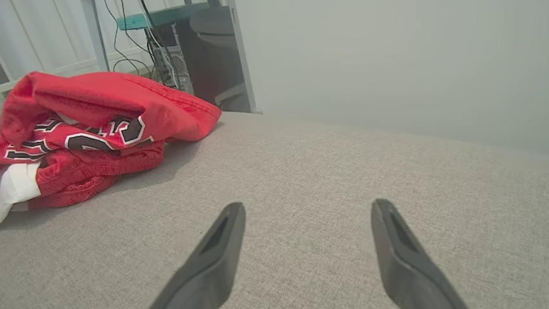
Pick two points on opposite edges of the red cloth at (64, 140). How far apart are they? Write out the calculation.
Physical size: about 13.3 cm
Edge pixels: (43, 73), (84, 200)
Size in the image = sqrt((84 - 43)^2 + (200 - 73)^2) = 133 px
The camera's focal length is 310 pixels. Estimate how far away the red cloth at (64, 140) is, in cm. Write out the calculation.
Distance from the camera = focal length * physical size / size in the image = 310 * 13.3 / 133 = 31.0 cm
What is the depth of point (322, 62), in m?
0.674
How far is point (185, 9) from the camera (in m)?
1.108
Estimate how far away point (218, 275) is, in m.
0.080
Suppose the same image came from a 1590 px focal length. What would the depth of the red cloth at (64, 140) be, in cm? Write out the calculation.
Distance from the camera = focal length * physical size / size in the image = 1590 * 13.3 / 133 = 159.0 cm
